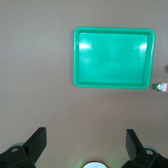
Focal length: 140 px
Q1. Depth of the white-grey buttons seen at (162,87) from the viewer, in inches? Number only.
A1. 23.6

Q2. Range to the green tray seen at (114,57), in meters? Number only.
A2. 0.599

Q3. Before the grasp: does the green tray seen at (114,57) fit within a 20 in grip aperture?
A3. Yes

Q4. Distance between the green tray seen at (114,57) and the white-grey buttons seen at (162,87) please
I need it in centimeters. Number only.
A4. 25.1

